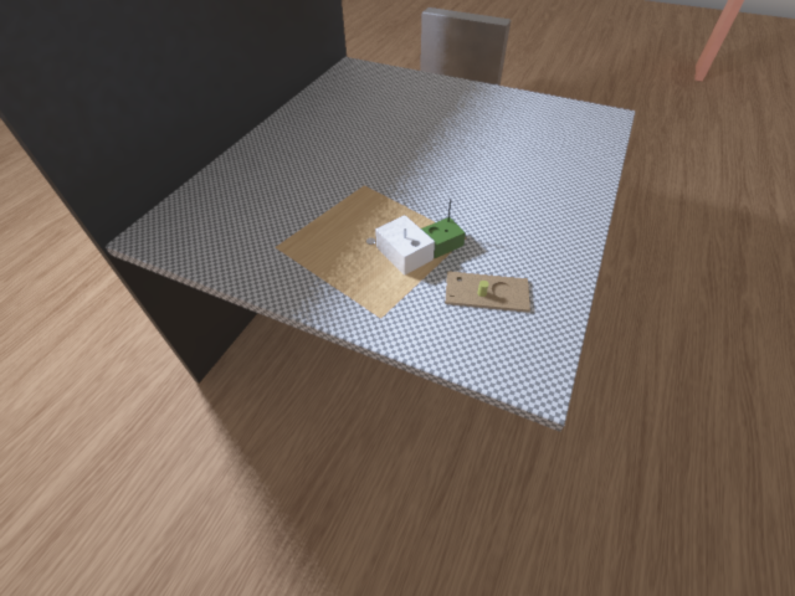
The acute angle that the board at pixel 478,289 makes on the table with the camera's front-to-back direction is 82 deg.
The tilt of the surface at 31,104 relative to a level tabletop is 90 deg.
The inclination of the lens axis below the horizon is 50 deg.
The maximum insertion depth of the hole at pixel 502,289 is 0.6 centimetres.
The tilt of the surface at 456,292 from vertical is 90 deg.
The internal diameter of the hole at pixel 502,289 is 4.4 centimetres.
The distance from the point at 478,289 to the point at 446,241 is 14.2 centimetres.
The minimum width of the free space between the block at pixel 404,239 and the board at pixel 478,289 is 5.1 centimetres.
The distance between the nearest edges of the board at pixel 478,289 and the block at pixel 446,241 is 5.2 centimetres.
